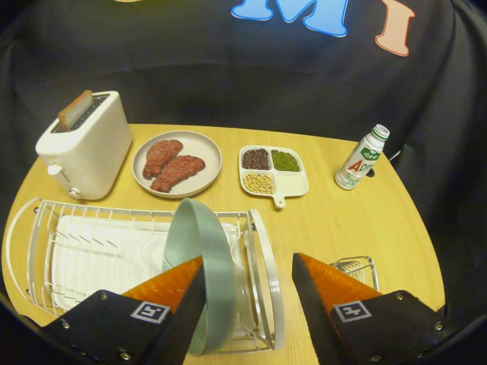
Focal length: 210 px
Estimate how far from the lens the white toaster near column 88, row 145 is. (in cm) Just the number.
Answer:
27.4
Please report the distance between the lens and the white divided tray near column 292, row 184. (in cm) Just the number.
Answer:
44.9
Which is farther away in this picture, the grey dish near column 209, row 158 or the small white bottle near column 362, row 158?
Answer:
grey dish
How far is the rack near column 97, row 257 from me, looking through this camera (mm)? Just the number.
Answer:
263
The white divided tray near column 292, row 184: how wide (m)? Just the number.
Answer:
0.154
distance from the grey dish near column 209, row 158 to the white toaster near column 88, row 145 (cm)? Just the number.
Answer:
26.7
